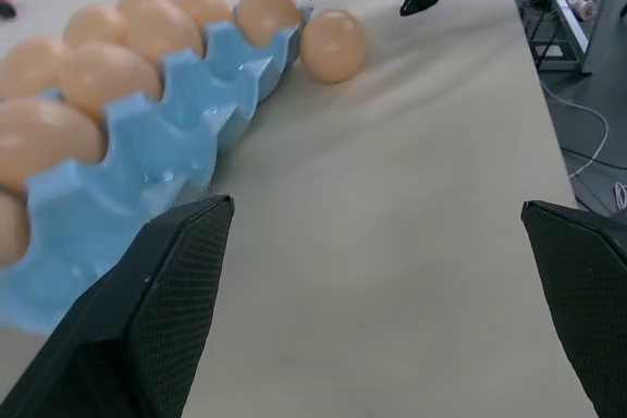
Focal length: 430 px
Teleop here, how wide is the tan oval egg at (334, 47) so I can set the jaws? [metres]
around 0.041 metres
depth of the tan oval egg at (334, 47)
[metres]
around 0.254 metres
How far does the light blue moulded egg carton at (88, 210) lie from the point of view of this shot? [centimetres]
around 15.2 centimetres
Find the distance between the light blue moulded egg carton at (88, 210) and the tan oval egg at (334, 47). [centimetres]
around 16.1 centimetres
